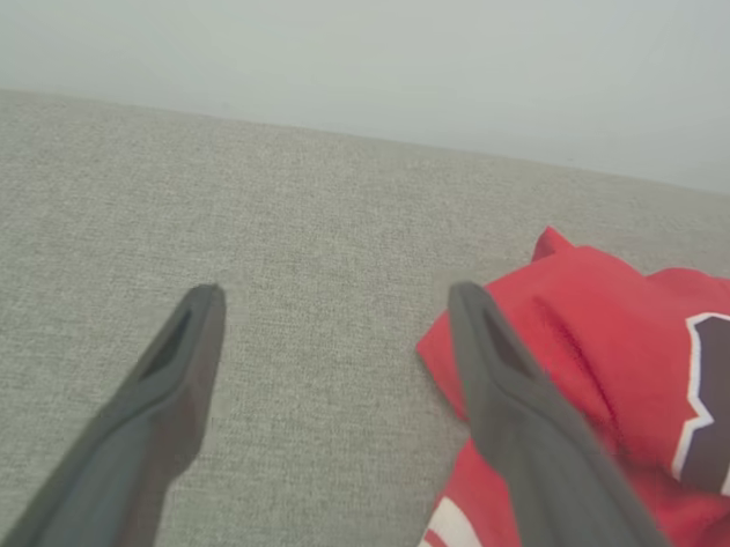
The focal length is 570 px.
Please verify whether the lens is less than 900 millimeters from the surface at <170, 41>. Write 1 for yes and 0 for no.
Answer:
1
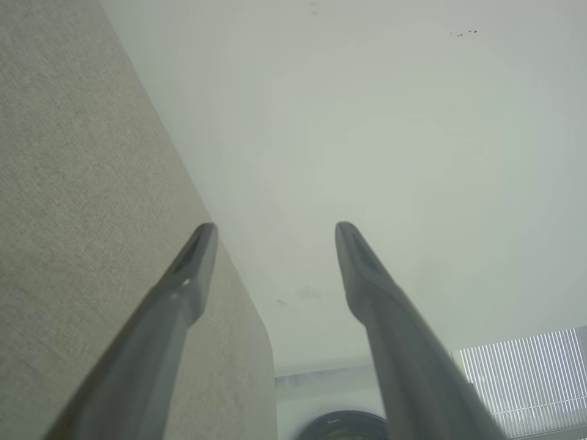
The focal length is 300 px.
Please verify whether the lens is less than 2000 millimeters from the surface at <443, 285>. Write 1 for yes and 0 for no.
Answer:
1
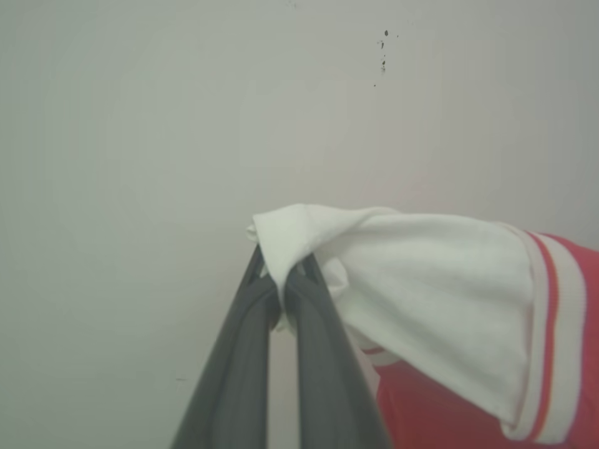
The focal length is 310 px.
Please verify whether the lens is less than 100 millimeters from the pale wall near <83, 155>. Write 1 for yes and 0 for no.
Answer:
0
